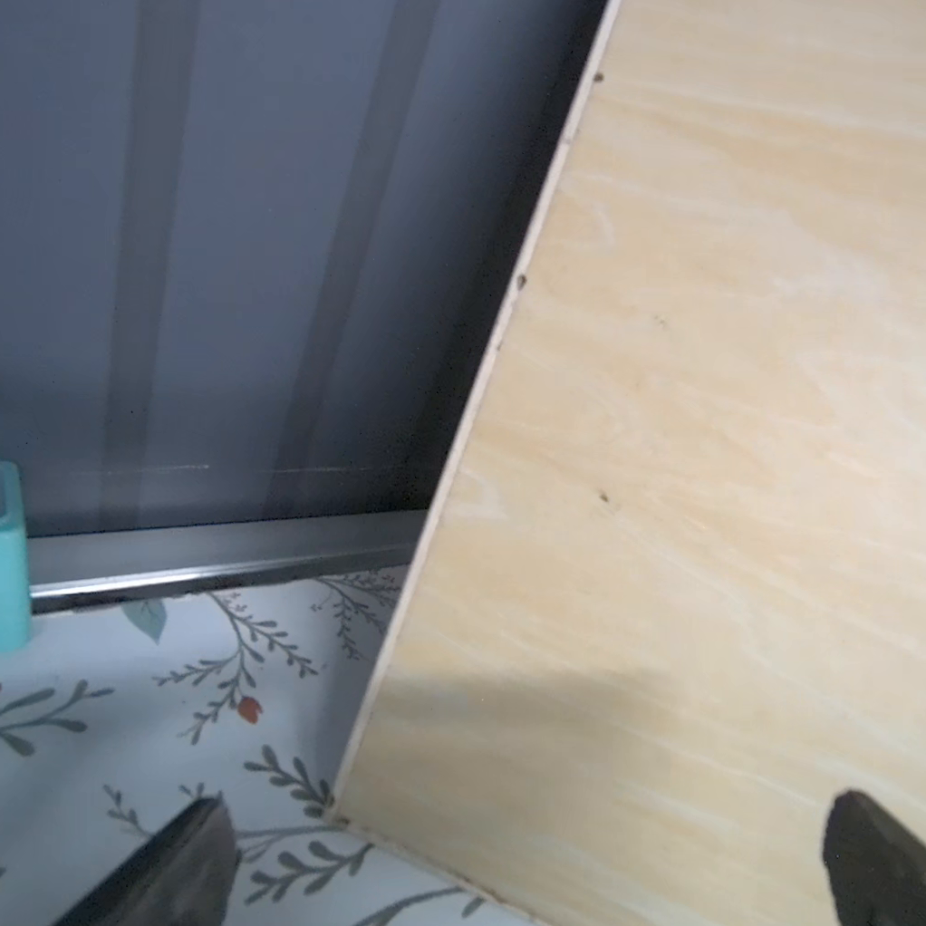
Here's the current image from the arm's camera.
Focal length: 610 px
Tell me the along-axis distance from the gripper's tips to the board at x=915, y=500. Round it. 0.06 m
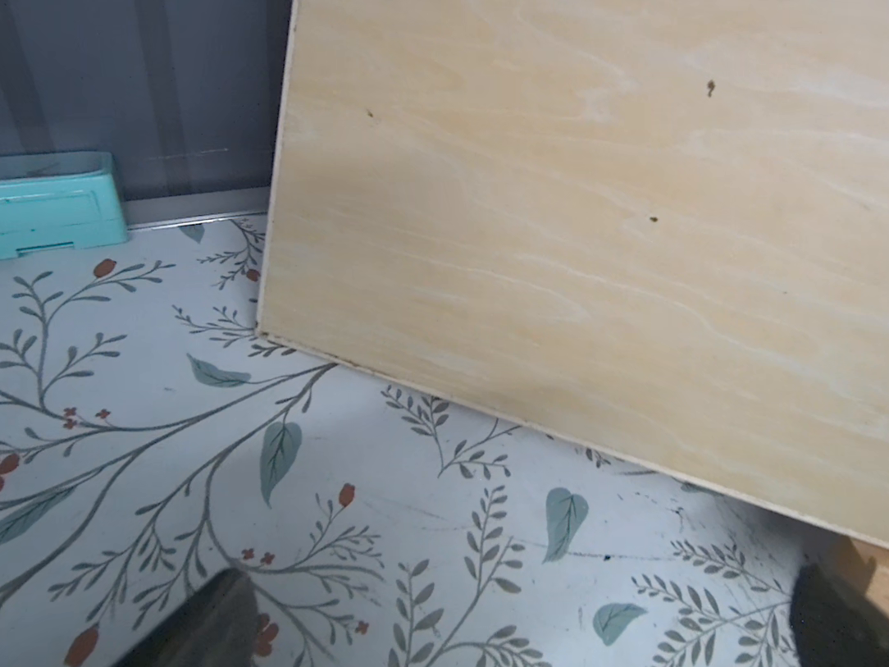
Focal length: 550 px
Tell me the along-axis distance from the gripper's tips to the board at x=790, y=166. Round it. 0.11 m
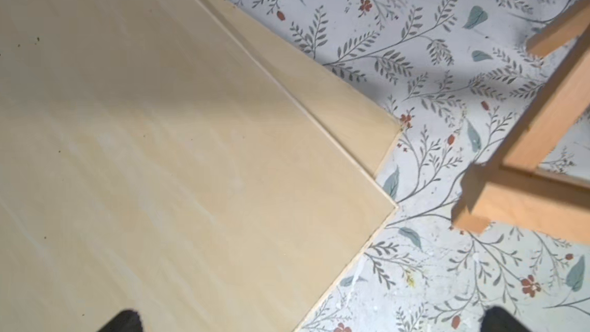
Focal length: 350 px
Tell me the along-axis distance from the gripper's tips to the pale plywood board at x=200, y=210. Round it. 0.13 m
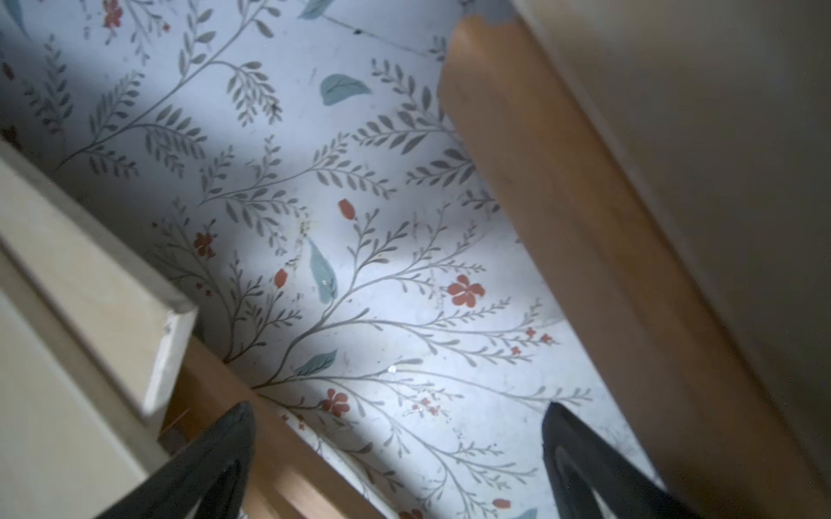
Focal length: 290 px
Tell me the along-axis distance from the gripper's tips to the pale plywood board at x=125, y=310. Round it. 0.02 m
